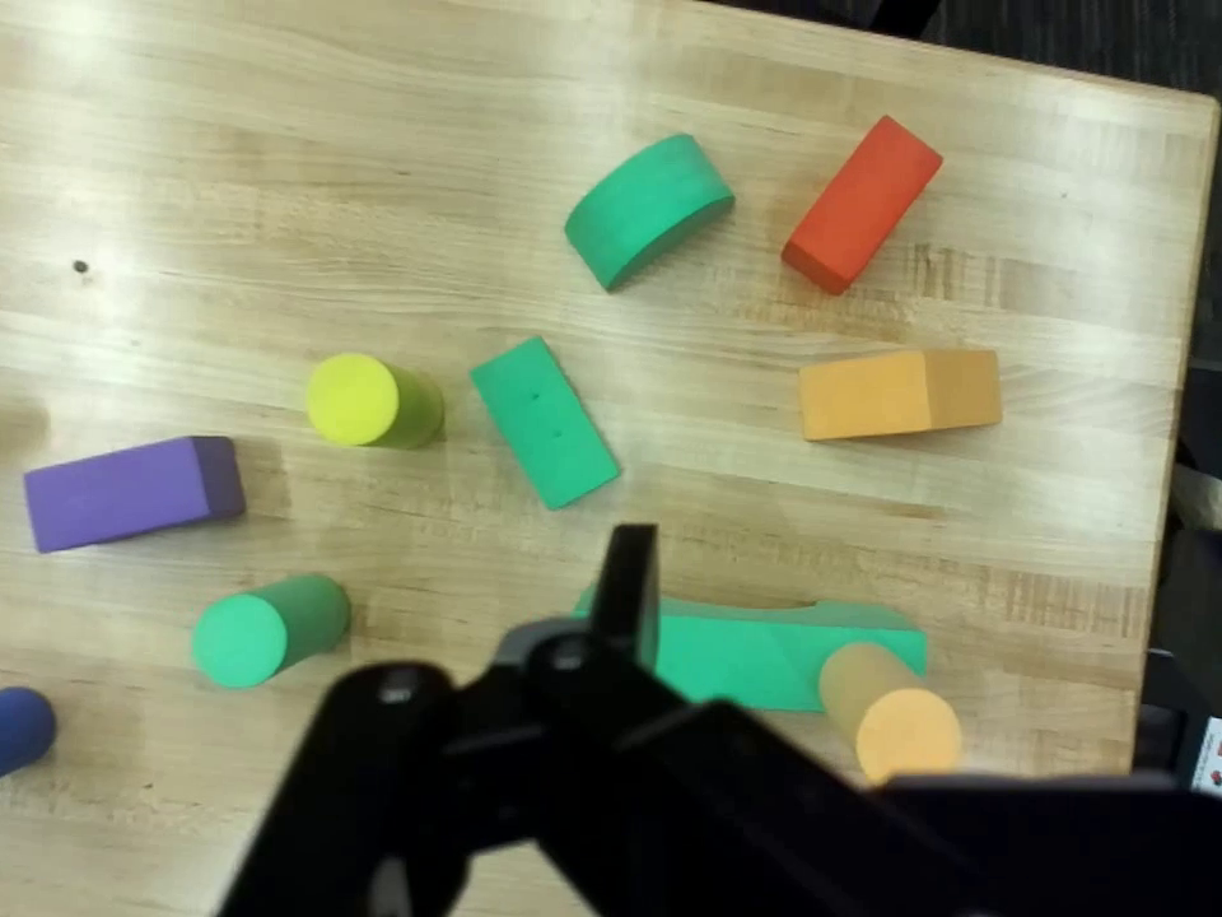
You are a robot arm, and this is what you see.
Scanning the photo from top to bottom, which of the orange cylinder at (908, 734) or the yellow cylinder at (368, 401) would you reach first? the yellow cylinder
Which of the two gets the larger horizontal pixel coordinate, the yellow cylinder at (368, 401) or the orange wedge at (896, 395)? the orange wedge
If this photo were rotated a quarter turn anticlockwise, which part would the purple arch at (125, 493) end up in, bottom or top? bottom
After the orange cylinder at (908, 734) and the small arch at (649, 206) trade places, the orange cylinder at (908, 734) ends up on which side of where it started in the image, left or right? left
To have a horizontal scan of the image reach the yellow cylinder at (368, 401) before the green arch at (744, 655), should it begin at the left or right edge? left
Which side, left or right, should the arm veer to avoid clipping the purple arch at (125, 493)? right
